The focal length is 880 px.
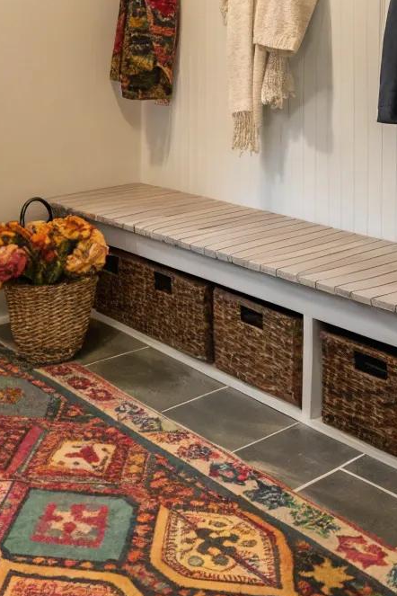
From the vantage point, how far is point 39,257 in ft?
9.80

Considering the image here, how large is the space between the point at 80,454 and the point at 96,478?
15 cm

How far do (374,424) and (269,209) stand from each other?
1.11 m

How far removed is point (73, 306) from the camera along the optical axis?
3.02 m

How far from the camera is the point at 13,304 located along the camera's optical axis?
3.01 metres

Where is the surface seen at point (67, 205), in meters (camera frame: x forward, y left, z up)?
(3.40, 0.50, 0.36)

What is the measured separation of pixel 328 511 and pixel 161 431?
23.7 inches

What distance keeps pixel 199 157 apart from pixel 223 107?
0.26 meters

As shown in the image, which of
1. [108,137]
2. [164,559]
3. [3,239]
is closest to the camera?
[164,559]

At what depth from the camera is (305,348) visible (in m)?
2.57

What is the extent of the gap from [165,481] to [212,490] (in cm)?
12

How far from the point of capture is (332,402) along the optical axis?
2522 mm

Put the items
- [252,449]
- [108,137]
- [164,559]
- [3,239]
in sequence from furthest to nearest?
[108,137]
[3,239]
[252,449]
[164,559]

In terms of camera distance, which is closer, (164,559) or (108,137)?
(164,559)

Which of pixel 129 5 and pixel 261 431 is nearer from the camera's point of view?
pixel 261 431

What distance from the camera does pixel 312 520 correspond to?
2.10m

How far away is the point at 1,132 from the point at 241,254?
1.22m

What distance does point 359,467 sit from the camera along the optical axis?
237 cm

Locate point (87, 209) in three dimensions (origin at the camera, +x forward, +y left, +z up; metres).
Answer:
(3.33, 0.42, 0.34)

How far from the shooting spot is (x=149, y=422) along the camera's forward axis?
2613 mm

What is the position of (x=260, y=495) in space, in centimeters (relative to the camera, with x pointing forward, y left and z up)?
(221, -15, -48)

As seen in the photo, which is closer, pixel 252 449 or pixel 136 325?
pixel 252 449

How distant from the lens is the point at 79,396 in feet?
9.15
